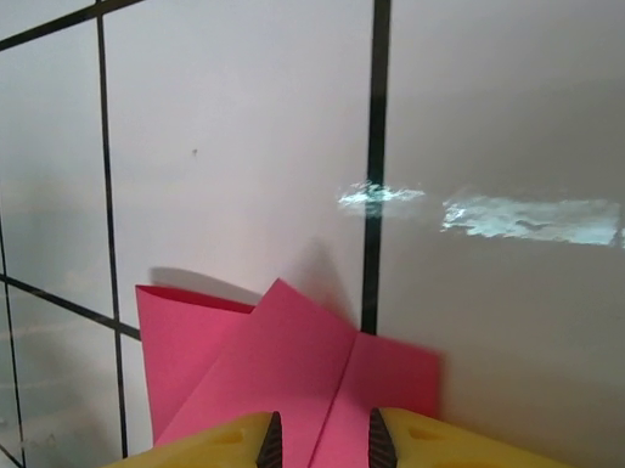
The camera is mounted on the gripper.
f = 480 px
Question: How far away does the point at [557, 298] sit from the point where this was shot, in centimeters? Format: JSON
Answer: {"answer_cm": 7.4}

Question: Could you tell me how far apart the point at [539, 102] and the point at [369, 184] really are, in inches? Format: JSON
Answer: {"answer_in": 1.3}

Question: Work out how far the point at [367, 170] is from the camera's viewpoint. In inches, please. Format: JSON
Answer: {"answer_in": 3.7}

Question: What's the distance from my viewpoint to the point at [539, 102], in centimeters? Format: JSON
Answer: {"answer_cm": 7.3}

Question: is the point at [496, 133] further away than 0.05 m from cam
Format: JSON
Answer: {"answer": true}

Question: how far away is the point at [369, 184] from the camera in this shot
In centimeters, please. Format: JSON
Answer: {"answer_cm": 9.3}

